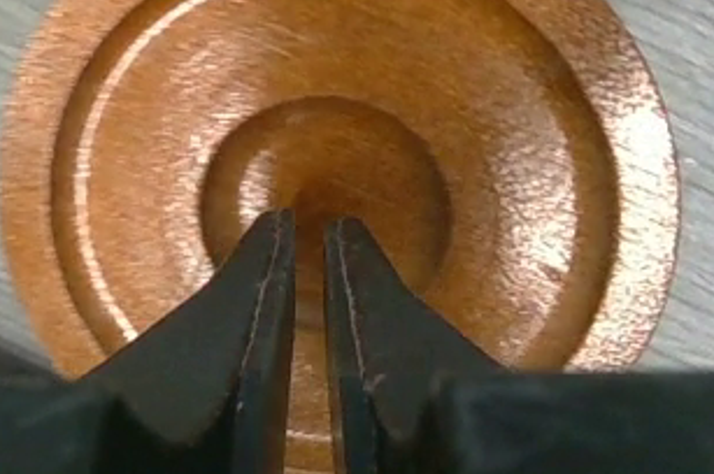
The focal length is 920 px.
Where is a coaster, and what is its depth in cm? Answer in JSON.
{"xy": [324, 45], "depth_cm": 14.1}
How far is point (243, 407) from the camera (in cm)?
7.7
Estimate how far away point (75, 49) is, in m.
0.142
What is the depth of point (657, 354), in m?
0.159
